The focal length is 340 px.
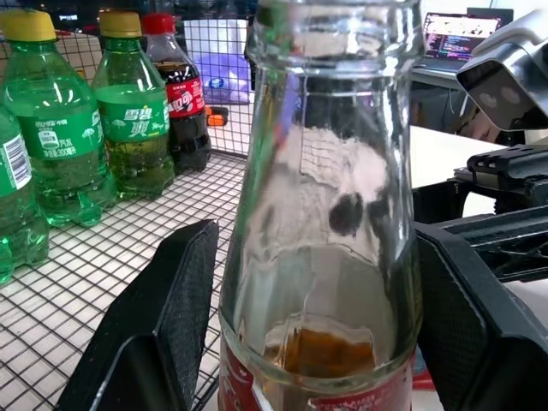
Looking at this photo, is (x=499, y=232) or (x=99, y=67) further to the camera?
(x=99, y=67)

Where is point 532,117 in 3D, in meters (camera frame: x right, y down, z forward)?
(0.110, -0.038, 0.143)

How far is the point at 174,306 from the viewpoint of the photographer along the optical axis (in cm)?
6.4

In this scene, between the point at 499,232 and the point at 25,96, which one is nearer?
the point at 499,232

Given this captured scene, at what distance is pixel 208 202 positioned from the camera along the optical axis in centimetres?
33.6

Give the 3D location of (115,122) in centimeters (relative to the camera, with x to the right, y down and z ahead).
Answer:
(-13.4, -7.0, 28.3)

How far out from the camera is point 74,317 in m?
0.21

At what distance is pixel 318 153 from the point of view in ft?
0.23

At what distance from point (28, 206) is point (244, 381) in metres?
0.22

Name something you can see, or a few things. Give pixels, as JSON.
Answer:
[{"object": "glossy clear glass bottle", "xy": [330, 223]}]

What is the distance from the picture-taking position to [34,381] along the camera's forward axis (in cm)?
17.3

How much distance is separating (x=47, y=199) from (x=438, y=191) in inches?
10.99

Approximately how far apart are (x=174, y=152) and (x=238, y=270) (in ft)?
1.01

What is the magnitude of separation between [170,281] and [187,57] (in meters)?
0.33

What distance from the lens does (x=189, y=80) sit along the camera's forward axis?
1.110 feet

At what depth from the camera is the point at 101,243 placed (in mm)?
273

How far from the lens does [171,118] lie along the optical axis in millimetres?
340

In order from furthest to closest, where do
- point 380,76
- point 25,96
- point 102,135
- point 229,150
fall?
point 229,150 → point 102,135 → point 25,96 → point 380,76
